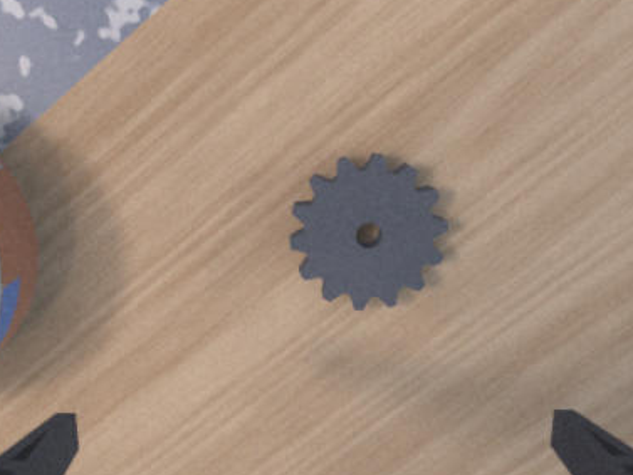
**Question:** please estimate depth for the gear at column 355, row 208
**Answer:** Its depth is about 0.186 metres.

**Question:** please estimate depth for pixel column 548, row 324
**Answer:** Its depth is about 0.204 metres.

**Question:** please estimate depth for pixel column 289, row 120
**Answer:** Its depth is about 0.187 metres.

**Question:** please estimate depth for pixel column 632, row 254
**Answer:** Its depth is about 0.200 metres.

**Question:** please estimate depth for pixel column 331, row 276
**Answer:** Its depth is about 0.189 metres.

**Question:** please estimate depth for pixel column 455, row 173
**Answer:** Its depth is about 0.193 metres.

